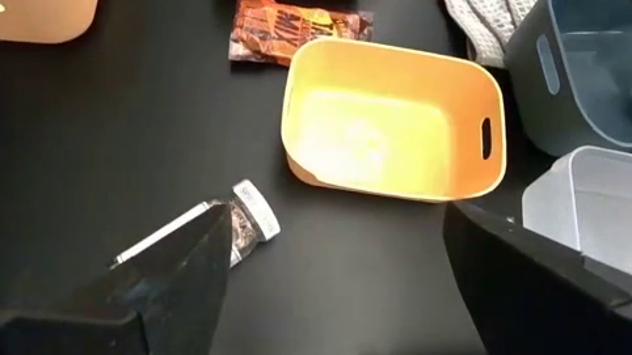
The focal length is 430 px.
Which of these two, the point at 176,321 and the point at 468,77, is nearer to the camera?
the point at 176,321

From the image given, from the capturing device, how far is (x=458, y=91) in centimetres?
33.6

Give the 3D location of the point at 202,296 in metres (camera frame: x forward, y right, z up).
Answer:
(0.084, -0.022, -0.023)

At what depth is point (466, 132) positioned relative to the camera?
0.342m

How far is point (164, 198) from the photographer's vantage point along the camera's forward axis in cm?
31.5

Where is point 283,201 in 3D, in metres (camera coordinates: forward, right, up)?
(0.327, -0.025, -0.018)

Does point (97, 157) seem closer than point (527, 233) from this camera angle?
No

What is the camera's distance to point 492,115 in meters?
0.316

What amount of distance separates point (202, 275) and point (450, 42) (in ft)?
1.233

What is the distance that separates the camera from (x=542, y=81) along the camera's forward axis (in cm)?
32.7

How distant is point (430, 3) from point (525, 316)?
1.277 feet

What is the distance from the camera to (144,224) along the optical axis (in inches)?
12.09

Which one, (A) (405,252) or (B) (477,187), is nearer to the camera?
(B) (477,187)

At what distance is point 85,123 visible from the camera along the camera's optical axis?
323 mm

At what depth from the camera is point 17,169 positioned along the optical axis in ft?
1.001

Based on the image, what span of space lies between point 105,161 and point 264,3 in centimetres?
18.7

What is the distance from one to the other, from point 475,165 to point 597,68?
189 mm
